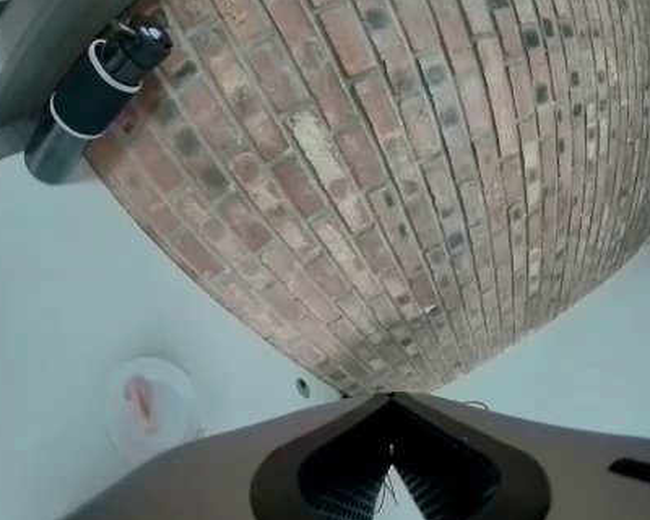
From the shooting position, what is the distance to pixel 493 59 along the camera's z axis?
30.4 cm

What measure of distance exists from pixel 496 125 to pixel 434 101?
14.2 centimetres

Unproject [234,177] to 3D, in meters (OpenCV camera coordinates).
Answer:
(-0.150, -0.134, 0.403)

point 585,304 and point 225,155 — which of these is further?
point 585,304

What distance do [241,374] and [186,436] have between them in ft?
0.610

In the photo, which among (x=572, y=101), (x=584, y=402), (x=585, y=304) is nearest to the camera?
(x=572, y=101)

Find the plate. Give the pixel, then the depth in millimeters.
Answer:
(179, 389), 325 millimeters

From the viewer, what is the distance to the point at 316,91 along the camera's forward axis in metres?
0.344

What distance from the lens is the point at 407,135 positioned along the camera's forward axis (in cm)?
38.1

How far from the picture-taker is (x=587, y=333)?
636 millimetres

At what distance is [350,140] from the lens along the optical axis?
384 millimetres

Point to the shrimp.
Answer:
(143, 405)

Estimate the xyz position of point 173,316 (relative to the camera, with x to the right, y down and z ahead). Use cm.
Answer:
(-26.4, 9.1, 40.5)

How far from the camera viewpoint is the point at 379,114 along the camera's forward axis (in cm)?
36.3

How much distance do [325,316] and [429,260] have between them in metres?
0.275

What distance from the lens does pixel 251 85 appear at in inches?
13.12

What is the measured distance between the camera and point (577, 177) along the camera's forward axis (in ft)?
1.380

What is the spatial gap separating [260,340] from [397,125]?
539mm

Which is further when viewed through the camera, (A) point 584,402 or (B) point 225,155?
(A) point 584,402
